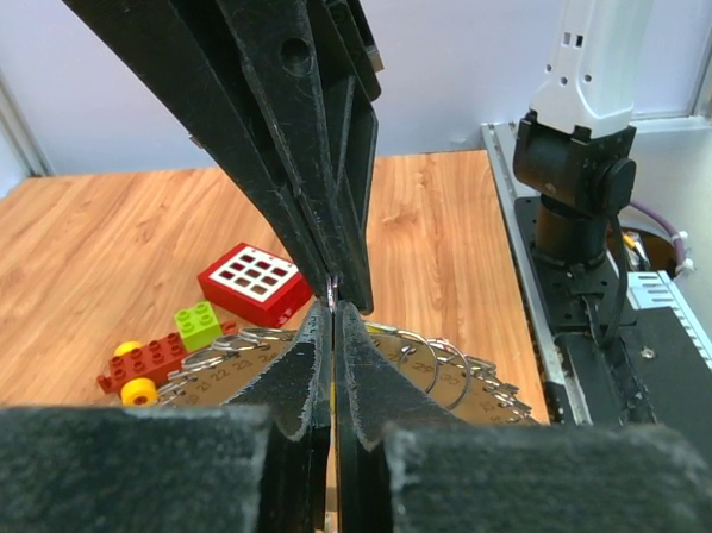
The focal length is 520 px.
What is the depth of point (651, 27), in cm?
64.5
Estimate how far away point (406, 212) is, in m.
0.604
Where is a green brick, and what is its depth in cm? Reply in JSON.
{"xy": [199, 327], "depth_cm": 42.7}
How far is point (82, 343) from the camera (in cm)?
49.7
